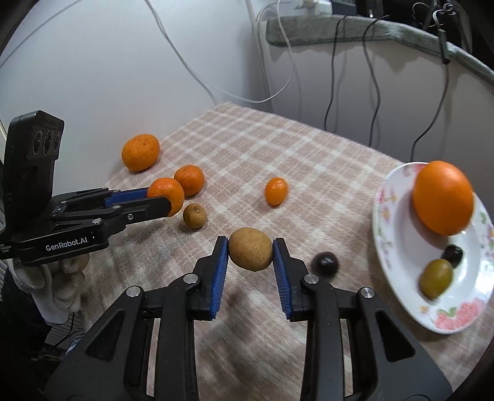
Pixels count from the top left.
Would the dark round fruit at <324, 262> be on the right or left hand side of a person looking over the camera's shoulder?

right

If the dark round fruit at <324, 262> were knocked directly away from the small brown fruit at <193, 216>, would it slide toward the right or left edge of the picture?

right

